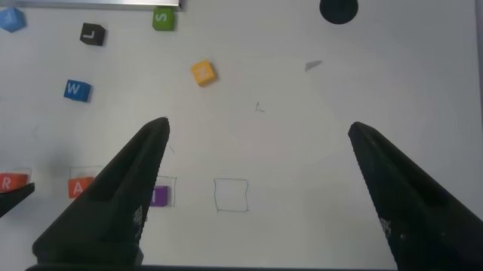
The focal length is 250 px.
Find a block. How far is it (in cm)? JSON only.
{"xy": [93, 33], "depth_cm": 38.7}
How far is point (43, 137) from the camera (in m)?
0.39
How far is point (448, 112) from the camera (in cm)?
35.6
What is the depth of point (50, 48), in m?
0.41
